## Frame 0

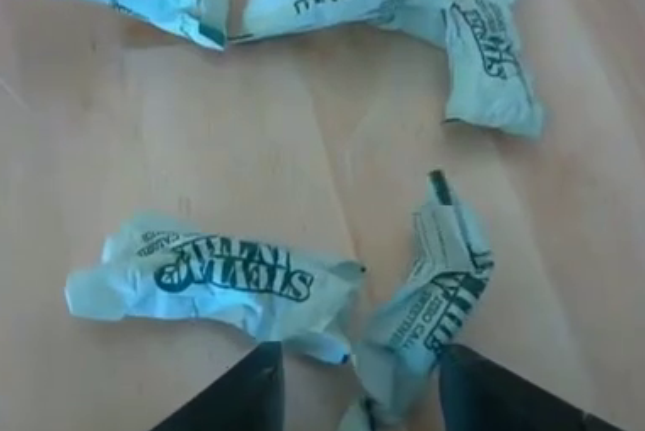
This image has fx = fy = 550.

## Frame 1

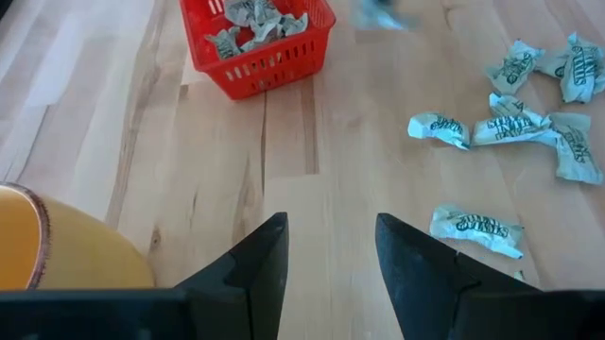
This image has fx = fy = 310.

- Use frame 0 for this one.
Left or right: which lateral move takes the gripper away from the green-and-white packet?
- right
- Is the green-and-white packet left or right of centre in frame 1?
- right
